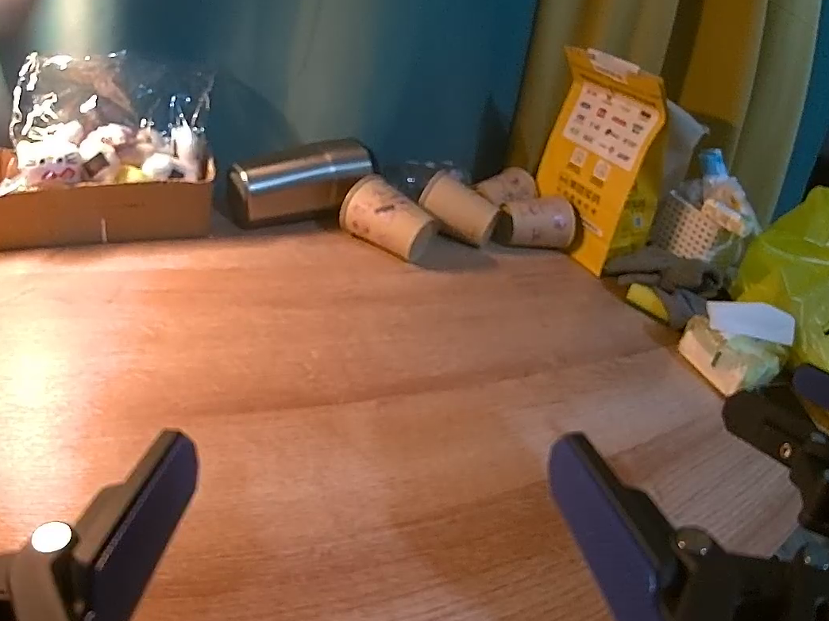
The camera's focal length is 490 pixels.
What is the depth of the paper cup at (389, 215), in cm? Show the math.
Actual size ≈ 6.0 cm
Edges: (372, 243), (403, 194)
Size in pixels = √((403 - 372)² + (243 - 194)²) = 58 px
Depth = focal length · actual size / size in pixels = 490 · 6.0 / 58 = 50.7 cm
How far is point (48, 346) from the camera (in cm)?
30.9
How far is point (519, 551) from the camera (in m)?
0.25
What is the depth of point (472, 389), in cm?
36.7
